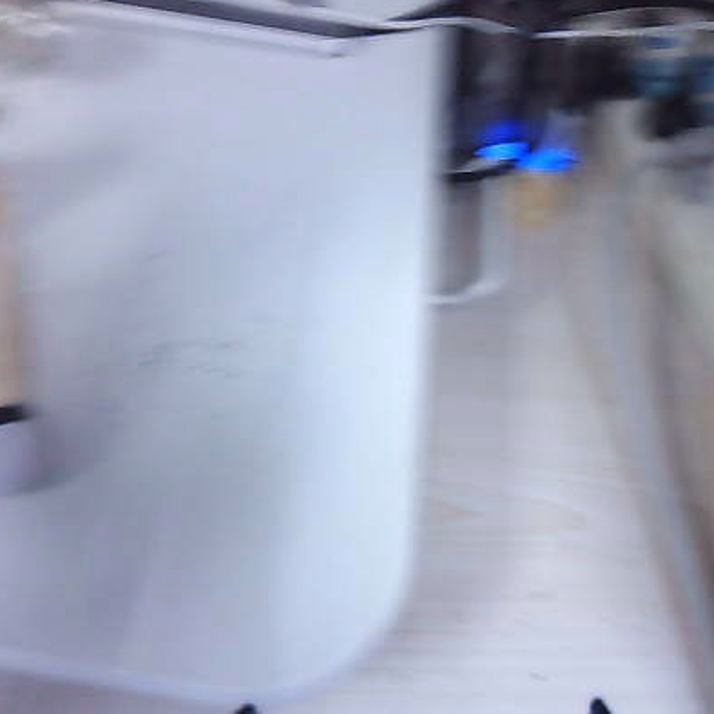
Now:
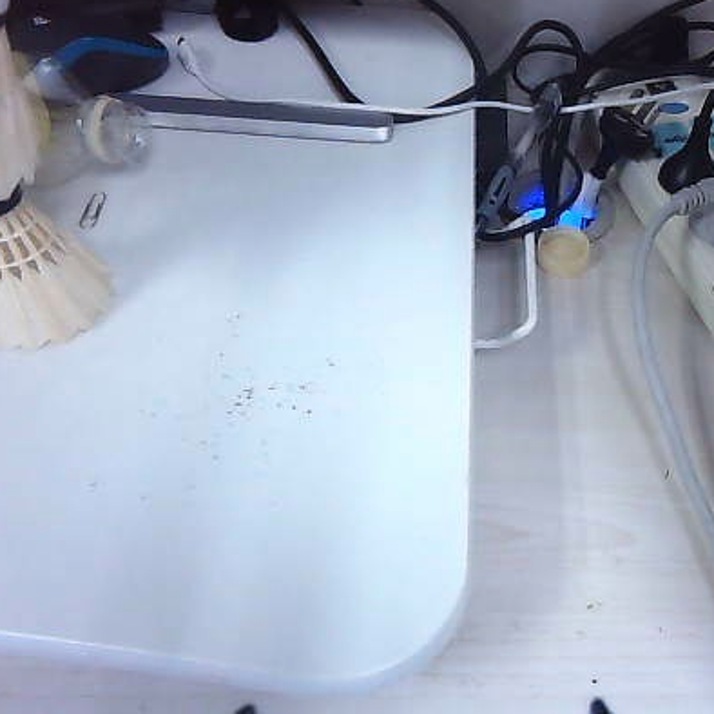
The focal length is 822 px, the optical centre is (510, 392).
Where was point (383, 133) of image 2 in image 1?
[338, 44]
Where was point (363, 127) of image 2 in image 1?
[316, 35]
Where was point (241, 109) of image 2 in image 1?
[168, 6]
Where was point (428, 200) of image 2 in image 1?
[381, 131]
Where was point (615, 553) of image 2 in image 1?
[565, 538]
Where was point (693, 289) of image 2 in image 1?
[662, 249]
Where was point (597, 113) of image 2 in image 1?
[573, 42]
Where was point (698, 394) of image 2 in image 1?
[662, 365]
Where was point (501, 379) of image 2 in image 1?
[452, 338]
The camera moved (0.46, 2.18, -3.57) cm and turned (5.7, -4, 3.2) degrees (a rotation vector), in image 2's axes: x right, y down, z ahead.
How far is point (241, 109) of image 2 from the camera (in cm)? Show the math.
Match in image 1: (168, 6)
Lens distortion: small
With the camera's turn undone = (168, 6) rotated by (-5.7, 4, -3.2) degrees = (228, 127)
Disparity in y = 127 - 109 = 18 px
Pixels from centre = 127 - 392 = -265 px
Depth = (focal length * move down - pixels from centre * move ahead) / disparity = (822 * 2.18 - (-265) * (-3.57)) / 18 = (1791.96 - 946.05) / 18 = 845.91 / 18 = 47.0 cm
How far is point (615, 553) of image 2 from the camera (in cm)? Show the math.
Match in image 1: (565, 538)
Lens distortion: small
With the camera's turn undone = (565, 538) rotated by (-5.7, 4, -3.2) degrees = (636, 621)
Disparity in y = 621 - 553 = 68 px
Pixels from centre = 621 - 392 = 229 px
Depth = (focal length * move down - pixels from centre * move ahead) / disparity = (822 * 2.18 - 229 * (-3.57)) / 68 = (1791.96 - (-817.53)) / 68 = 2609.49 / 68 = 38.4 cm
